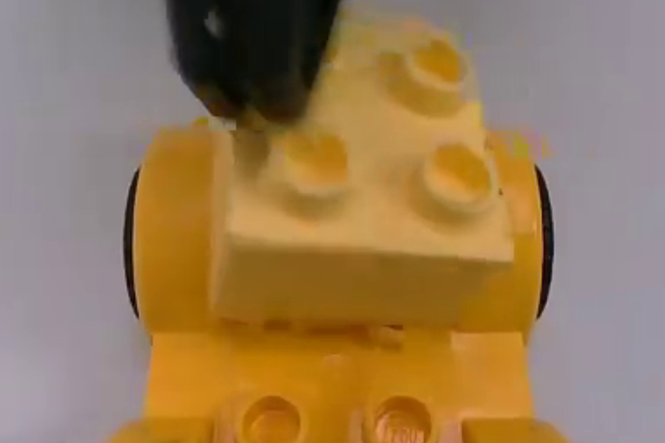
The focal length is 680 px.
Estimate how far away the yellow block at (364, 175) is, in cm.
8.5
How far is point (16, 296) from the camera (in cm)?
11.9
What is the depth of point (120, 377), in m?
0.11
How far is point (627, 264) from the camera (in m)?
0.12
